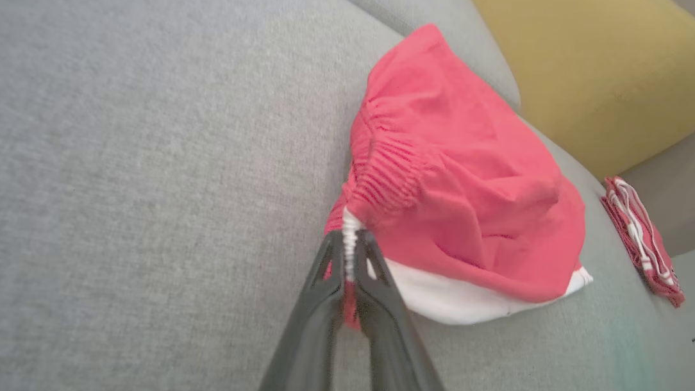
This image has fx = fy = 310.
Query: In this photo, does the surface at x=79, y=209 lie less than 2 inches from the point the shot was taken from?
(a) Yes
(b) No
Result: (b) No
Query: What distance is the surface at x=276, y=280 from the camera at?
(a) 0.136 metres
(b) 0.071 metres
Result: (a) 0.136 metres
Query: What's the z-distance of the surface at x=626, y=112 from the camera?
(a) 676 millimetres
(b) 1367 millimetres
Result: (a) 676 millimetres
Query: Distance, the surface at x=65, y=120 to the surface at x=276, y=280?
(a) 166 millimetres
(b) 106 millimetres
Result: (b) 106 millimetres
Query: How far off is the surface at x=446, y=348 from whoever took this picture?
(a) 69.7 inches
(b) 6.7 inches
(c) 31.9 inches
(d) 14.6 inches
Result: (b) 6.7 inches
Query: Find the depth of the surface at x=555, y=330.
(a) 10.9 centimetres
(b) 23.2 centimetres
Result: (b) 23.2 centimetres
